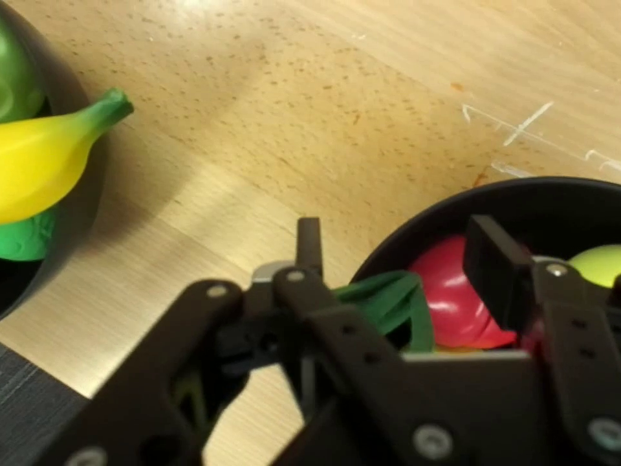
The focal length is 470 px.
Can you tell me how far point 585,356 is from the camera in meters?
0.08

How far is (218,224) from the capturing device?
256mm

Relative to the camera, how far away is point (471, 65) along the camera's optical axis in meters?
0.22

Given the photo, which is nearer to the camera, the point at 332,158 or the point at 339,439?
the point at 339,439

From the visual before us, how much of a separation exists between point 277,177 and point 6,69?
0.420 ft

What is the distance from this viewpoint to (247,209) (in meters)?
0.25

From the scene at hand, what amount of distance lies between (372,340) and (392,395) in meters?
0.01

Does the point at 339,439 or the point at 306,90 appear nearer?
the point at 339,439

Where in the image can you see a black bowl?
(545,186)

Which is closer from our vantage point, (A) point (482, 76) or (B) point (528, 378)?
(B) point (528, 378)

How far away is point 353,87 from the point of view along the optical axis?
233 millimetres

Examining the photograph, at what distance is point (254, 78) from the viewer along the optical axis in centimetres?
24.5

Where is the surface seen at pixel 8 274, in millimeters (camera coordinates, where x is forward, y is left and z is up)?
(271, 168, -23)

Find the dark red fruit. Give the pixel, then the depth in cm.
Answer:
(448,285), 19.2 cm

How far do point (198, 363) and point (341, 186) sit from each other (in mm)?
155

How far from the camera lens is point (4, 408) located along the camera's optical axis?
4.227ft

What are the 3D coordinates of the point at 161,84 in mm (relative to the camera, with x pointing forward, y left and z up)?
(258, 80, 80)

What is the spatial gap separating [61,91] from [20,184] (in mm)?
51

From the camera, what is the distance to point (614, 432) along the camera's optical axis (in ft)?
0.22
